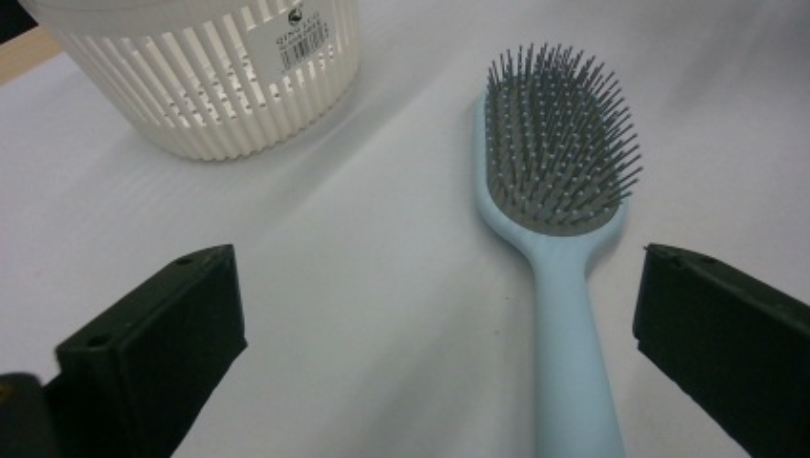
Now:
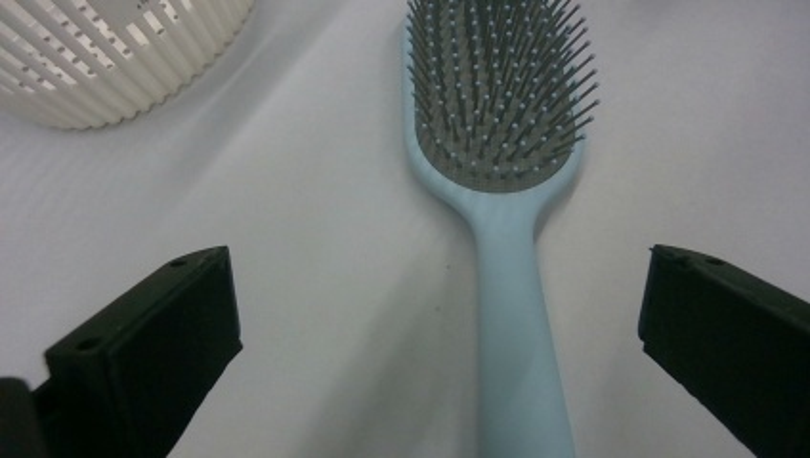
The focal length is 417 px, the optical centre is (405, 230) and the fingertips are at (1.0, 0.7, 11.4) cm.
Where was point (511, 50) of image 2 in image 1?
[570, 124]
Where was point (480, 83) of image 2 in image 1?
[545, 146]
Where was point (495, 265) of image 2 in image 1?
[552, 294]
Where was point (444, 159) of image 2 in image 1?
[510, 205]
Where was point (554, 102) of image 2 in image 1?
[606, 165]
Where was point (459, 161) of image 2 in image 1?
[523, 207]
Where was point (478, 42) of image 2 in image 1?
[544, 117]
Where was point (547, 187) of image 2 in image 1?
[597, 235]
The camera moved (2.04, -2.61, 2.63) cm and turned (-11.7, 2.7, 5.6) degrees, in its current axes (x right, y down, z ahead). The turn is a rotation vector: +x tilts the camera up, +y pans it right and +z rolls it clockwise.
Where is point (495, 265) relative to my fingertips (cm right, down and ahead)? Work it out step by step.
In image 1: (552, 294)
Lens distortion: small
Corrected for the turn = (552, 294) rotated by (11.7, -2.7, -5.6) degrees = (531, 195)
Parallax in y = 195 − 265 = -70 px
Pixels from centre = 195 − 230 = -35 px
Depth = (focal length × move down − pixels from centre × move ahead) / parallax = (417 × (-2.61) − (-35) × 2.63) / (-70) = (-1088.37 − (-92.05)) / (-70) = -996.32 / (-70) = 14.2 cm
Right of the camera = (x − centre x) × depth / focal length = (495 − 405) × 14.2 / 417 = 3.1 cm
Down from the camera = (y − centre y) × depth / focal length = (265 − 230) × 14.2 / 417 = 1.2 cm
From the fingertips = (right, down, depth) − fingertips = (3.1, 1.2, 14.2) − (1.0, 0.7, 11.4) = (2.1, 0.5, 2.8) cm
Between the fingers? no
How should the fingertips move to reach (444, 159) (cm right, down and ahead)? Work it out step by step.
In image 1: (510, 205)
Lens distortion: small
Corrected for the turn = (510, 205) rotated by (11.7, -2.7, -5.6) degrees = (485, 109)
Parallax in y = 109 − 159 = -50 px
Pixels from centre = 109 − 230 = -121 px
Depth = (focal length × move down − pixels from centre × move ahead) / parallax = (417 × (-2.61) − (-121) × 2.63) / (-50) = (-1088.37 − (-318.23)) / (-50) = -770.14 / (-50) = 15.4 cm
Right of the camera = (x − centre x) × depth / focal length = (444 − 405) × 15.4 / 417 = 1.4 cm
Down from the camera = (y − centre y) × depth / focal length = (159 − 230) × 15.4 / 417 = -2.6 cm
From the fingertips = (right, down, depth) − fingertips = (1.4, -2.6, 15.4) − (1.0, 0.7, 11.4) = (0.4, -3.3, 4.0) cm
Between the fingers? no
